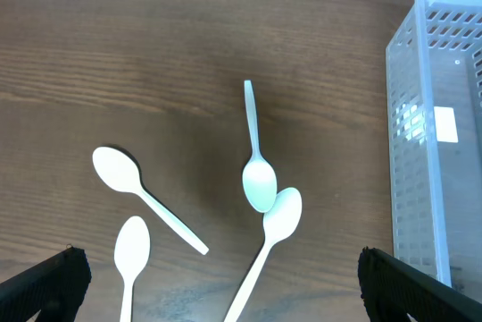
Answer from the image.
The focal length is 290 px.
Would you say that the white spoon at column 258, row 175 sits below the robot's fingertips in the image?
no
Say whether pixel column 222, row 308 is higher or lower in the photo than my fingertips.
lower
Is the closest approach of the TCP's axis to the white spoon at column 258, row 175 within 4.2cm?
no
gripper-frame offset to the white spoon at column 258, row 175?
right: 4.2cm, down: 8.2cm, forward: 21.0cm
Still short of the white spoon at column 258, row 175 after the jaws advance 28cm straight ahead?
no
